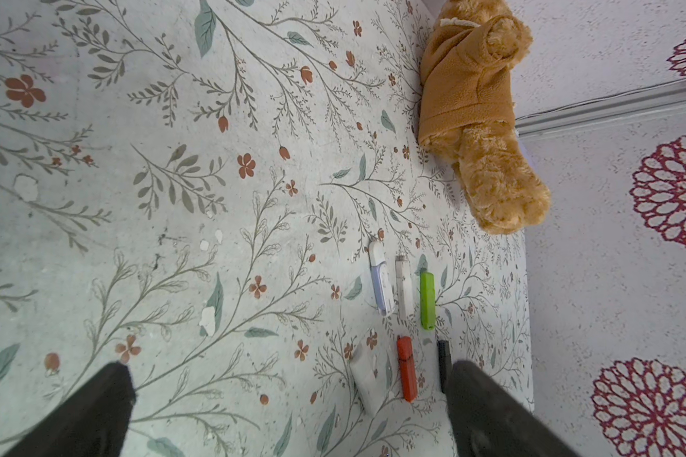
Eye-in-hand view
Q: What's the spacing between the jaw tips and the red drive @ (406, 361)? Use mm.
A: Approximately 312mm.
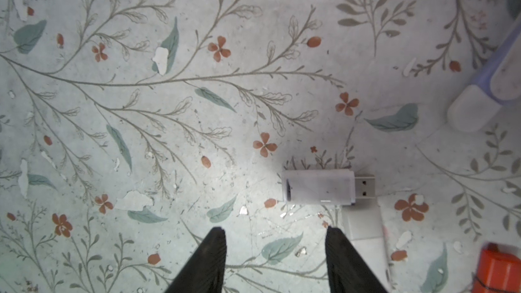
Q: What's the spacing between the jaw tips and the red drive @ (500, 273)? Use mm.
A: Approximately 123mm.
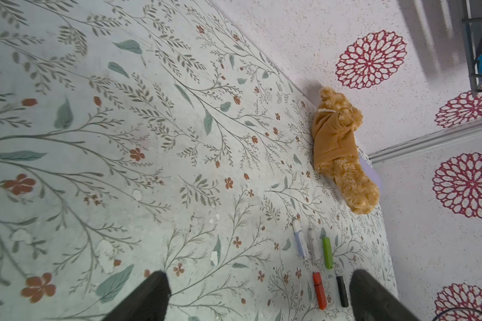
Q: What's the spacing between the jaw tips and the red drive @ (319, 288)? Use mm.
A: Approximately 370mm.
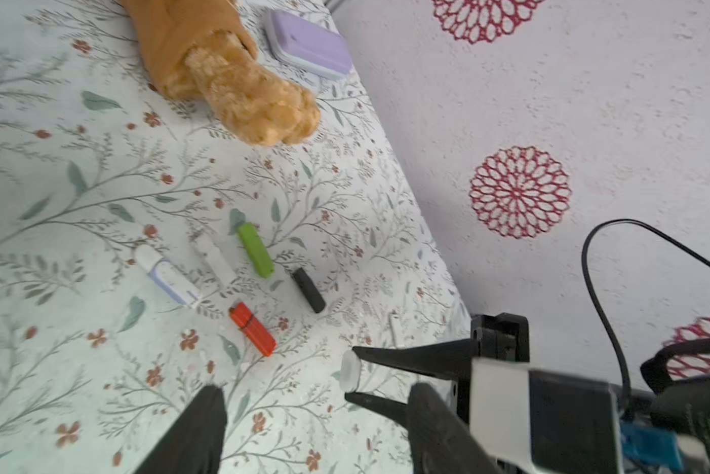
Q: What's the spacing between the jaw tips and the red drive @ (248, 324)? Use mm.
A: Approximately 259mm.
